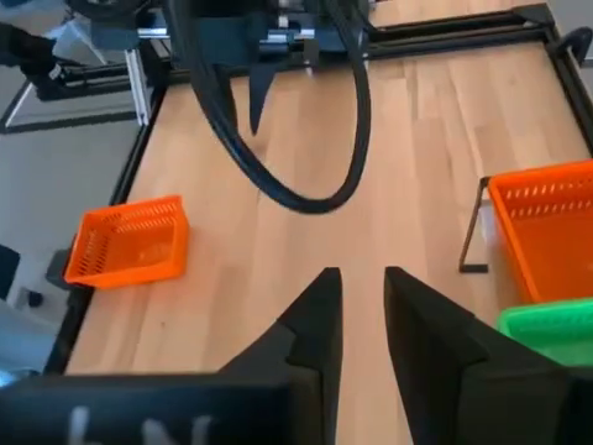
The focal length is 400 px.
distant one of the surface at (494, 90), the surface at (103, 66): the surface at (103, 66)
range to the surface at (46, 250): 168 centimetres
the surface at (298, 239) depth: 57 centimetres
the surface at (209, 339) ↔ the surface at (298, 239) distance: 18 centimetres
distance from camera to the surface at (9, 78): 250 centimetres
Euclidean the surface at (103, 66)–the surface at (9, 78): 211 centimetres
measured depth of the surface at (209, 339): 52 centimetres
